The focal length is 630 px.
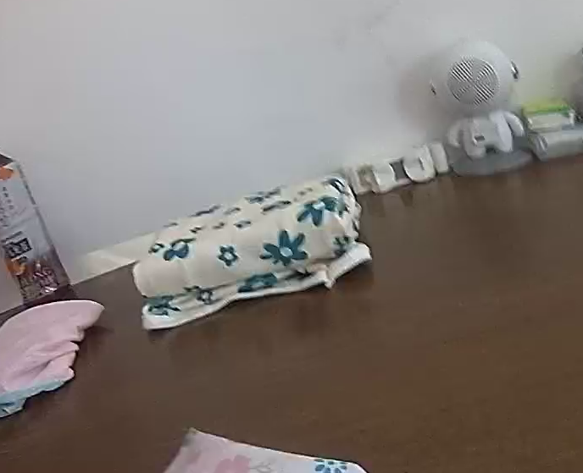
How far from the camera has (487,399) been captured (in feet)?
0.86

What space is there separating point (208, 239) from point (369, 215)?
17.3cm

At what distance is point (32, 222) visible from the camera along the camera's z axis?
0.70 metres

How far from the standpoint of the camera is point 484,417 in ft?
0.82

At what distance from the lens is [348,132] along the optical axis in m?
0.68

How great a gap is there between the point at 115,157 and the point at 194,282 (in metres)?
0.31

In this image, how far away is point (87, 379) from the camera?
44.9 centimetres

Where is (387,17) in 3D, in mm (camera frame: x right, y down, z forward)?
(95, -235, 638)

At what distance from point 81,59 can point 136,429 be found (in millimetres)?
489

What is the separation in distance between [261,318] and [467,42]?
1.141ft

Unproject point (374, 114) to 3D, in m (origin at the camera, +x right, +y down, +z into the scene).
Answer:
(0.087, -0.133, 0.674)

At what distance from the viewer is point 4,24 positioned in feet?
2.23

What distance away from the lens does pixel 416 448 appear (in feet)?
0.81

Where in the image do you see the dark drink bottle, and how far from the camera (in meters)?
(13, 217), 0.687 meters

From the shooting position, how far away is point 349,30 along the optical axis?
0.65 metres

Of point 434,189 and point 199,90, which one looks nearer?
point 434,189

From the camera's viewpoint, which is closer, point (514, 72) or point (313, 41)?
point (514, 72)

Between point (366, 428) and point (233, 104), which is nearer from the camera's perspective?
point (366, 428)
